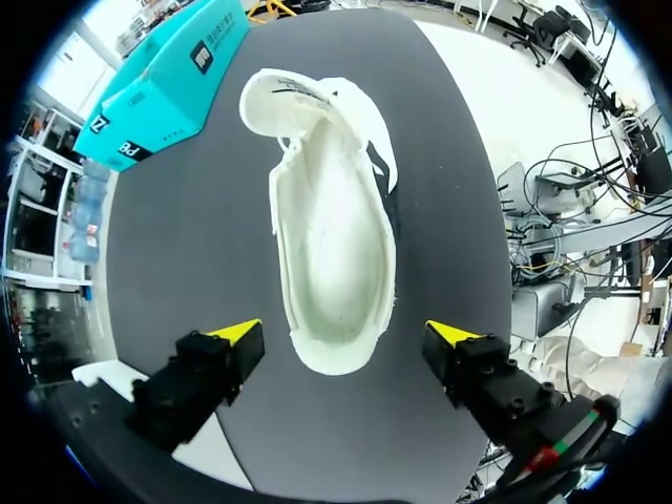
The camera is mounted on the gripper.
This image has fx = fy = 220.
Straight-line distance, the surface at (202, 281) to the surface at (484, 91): 191.4 centimeters.
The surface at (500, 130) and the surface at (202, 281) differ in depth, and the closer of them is the surface at (202, 281).
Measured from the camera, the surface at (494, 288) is 21.2 centimeters away.
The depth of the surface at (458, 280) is 21.6 centimeters.
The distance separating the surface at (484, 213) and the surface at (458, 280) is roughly 8.9 centimeters.
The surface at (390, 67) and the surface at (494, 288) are 35.1 centimeters apart.
